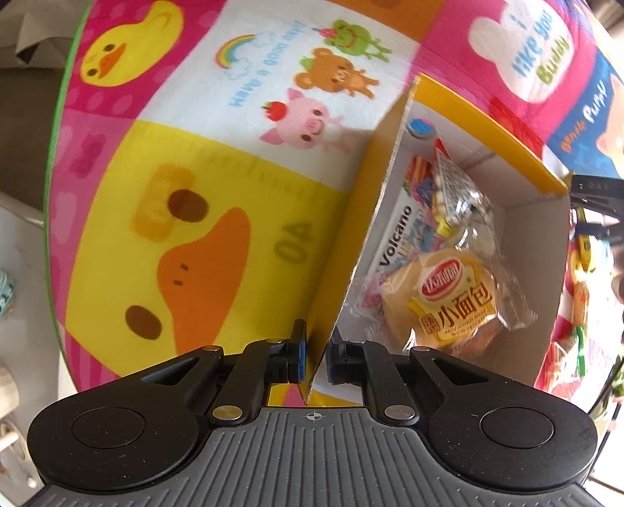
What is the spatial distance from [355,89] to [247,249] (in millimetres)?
158

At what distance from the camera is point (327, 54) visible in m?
0.215

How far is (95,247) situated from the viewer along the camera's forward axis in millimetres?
177

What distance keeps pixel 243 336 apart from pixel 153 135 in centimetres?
16.6

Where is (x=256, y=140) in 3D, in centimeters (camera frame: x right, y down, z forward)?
(-3.9, -8.5, 19.7)

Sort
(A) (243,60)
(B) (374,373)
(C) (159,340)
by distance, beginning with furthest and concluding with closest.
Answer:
(A) (243,60) → (C) (159,340) → (B) (374,373)

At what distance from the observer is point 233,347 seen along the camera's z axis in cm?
18.3

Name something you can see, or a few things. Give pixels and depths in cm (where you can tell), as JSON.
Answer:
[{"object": "wrapped small bread", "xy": [448, 300], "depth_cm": 14.3}, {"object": "yellow cardboard box", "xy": [362, 218]}]

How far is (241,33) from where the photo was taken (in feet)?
0.689

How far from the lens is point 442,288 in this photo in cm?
14.4

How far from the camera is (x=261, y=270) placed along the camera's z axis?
0.626 feet

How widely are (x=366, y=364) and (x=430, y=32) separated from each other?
300 millimetres

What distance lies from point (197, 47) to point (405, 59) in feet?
0.657

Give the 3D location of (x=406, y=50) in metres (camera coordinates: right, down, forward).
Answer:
(0.094, -0.206, 0.224)

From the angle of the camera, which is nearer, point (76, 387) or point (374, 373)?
point (374, 373)

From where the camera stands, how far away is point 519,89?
0.220 m

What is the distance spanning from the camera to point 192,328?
0.180 m
